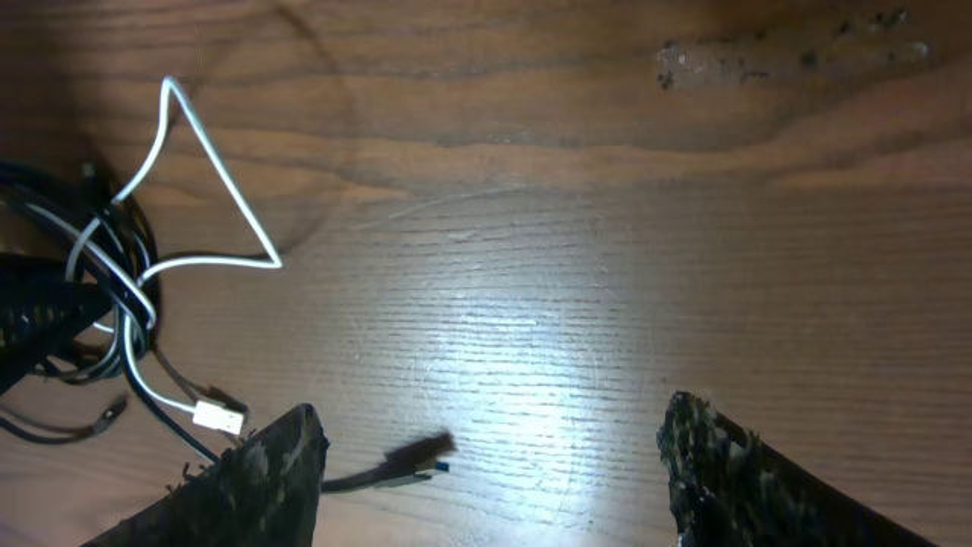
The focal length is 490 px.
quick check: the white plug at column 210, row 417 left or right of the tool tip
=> Should be left.
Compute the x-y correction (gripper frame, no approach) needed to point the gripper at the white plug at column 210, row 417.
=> Move 154 millimeters left and 119 millimeters down.
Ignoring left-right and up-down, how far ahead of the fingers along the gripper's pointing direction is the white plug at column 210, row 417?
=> Roughly 145 millimeters ahead of the tips.
